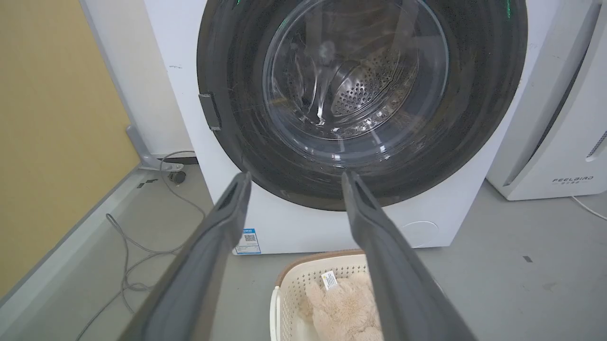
Query: Can you tell if point (514, 250) is closer to the camera than point (226, 48)? Return JSON.
Result: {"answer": false}
Query: Can you tell if point (345, 33) is closer to the camera than point (199, 173)? Return JSON.
Result: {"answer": true}
Query: Can you tell if point (45, 219) is closer to the camera than point (497, 76)? Return JSON.
Result: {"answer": false}
Query: Give me the range from the camera to point (171, 121). In cm, please. Return JSON.
Result: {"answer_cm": 99.9}
